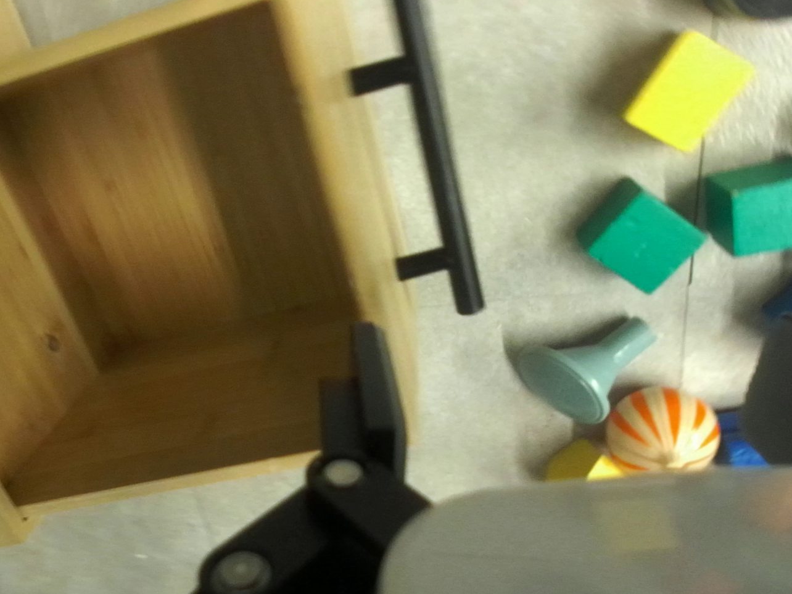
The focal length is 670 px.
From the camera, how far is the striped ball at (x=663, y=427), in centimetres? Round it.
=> 34 centimetres
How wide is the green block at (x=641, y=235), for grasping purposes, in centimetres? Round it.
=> 5 centimetres
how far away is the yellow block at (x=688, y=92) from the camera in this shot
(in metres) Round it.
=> 0.27 metres
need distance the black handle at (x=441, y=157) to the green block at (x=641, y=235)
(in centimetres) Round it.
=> 12 centimetres
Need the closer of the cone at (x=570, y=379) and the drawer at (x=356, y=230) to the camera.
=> the drawer
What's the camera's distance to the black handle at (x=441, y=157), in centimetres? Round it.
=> 25 centimetres
